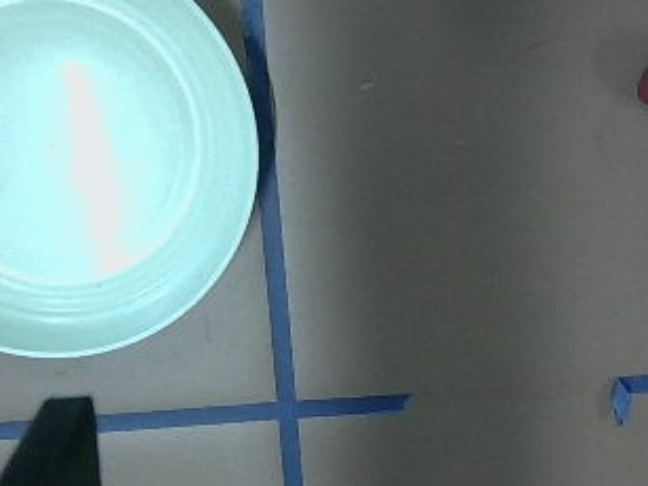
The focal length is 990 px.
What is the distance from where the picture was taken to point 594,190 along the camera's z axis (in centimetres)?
47.6

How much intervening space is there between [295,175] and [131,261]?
0.296ft

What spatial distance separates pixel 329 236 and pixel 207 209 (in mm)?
62

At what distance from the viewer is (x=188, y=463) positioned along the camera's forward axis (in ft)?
1.71

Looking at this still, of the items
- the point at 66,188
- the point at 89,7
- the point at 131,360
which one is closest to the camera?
the point at 89,7

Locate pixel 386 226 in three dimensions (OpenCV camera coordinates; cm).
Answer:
(3.0, -0.8, 48.2)

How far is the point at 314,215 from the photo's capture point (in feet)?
1.57

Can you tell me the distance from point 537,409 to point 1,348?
0.27 metres

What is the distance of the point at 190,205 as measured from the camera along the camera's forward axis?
468mm

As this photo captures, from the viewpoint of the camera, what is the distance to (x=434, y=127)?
46.7 cm

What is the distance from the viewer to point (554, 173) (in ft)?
1.55

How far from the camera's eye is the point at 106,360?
0.50m

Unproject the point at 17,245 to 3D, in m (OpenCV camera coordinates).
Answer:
(-0.149, 0.001, 0.478)

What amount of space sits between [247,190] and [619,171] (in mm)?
179

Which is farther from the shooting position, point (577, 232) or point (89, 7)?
point (577, 232)

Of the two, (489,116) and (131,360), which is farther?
(131,360)

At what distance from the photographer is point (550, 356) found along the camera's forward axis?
501 mm

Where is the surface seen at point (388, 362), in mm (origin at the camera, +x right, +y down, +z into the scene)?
(32, 60, 503)

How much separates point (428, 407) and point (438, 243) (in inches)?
3.46

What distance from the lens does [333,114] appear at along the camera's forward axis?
0.47 meters

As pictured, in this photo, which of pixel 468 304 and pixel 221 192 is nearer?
pixel 221 192

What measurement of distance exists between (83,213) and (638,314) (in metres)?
0.28

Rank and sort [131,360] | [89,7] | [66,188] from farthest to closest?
[131,360] > [66,188] > [89,7]
